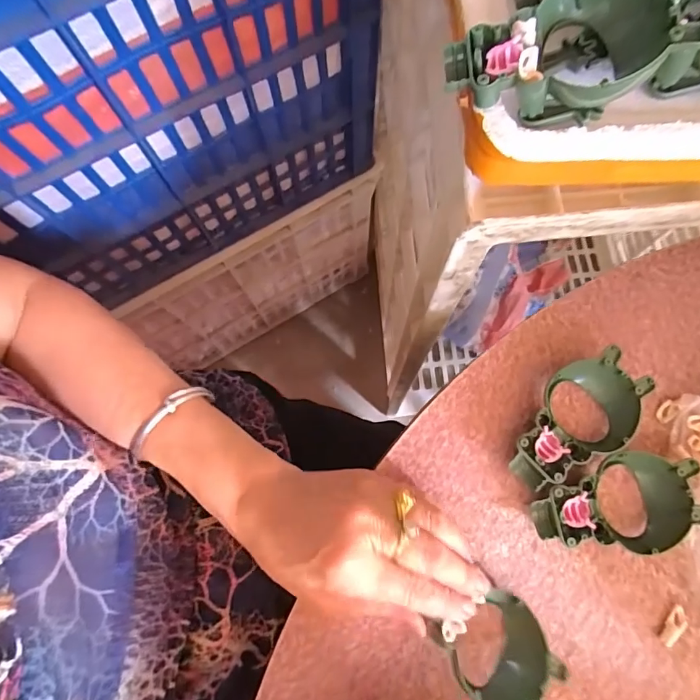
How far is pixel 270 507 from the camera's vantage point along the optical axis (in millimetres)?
265

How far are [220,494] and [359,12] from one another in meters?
0.44

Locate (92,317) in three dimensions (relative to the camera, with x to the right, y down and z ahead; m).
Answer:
(-0.169, -0.022, 0.310)

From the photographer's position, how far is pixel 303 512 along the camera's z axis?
26.0 cm

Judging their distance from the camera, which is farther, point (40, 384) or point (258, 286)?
point (258, 286)

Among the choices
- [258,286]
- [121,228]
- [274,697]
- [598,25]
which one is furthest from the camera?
[258,286]

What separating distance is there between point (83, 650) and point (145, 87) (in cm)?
42.8

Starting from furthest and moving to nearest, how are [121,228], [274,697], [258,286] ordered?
[258,286]
[121,228]
[274,697]

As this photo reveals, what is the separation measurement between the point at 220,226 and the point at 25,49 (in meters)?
0.33

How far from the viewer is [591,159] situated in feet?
0.69

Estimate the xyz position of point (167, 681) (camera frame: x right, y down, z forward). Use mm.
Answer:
(-111, 203, 286)

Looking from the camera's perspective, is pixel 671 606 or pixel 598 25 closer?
pixel 598 25

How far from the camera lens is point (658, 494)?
28.0 cm

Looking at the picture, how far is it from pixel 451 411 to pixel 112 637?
0.761 feet

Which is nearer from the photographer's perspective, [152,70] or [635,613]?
[635,613]

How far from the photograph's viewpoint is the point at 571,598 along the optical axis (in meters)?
0.28

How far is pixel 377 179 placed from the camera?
0.75 meters

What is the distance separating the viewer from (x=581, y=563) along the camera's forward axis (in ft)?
0.94

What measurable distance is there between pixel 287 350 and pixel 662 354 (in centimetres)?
86.0

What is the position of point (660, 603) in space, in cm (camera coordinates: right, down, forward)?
(19.7, 16.1, 28.0)

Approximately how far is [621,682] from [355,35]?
0.56 metres

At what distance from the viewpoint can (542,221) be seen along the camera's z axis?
0.23 metres

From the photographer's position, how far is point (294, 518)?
260 mm
